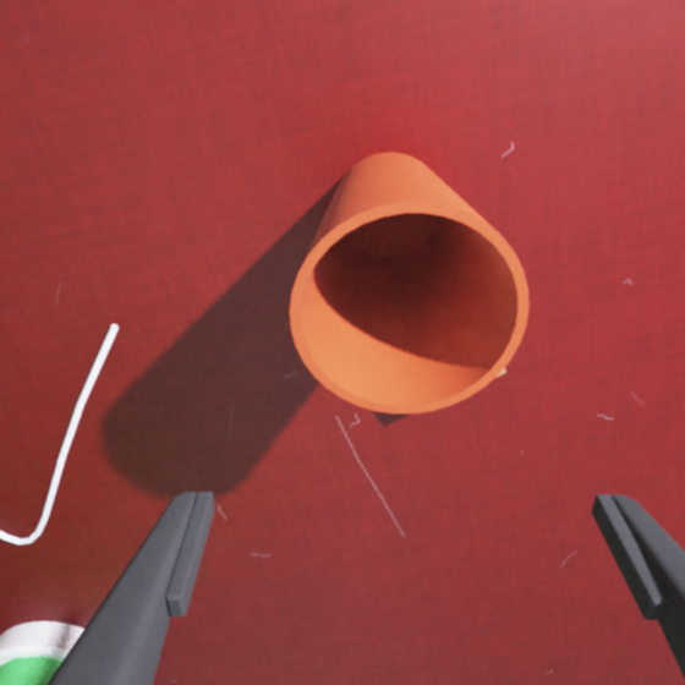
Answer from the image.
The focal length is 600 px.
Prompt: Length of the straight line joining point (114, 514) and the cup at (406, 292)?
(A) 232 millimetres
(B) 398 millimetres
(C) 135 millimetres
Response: A

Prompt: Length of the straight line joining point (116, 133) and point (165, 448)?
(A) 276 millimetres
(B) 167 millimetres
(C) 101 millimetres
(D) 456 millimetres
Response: B

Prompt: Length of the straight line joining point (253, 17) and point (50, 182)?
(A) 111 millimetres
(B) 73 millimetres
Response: A

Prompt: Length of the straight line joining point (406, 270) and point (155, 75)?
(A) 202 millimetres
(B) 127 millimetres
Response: B

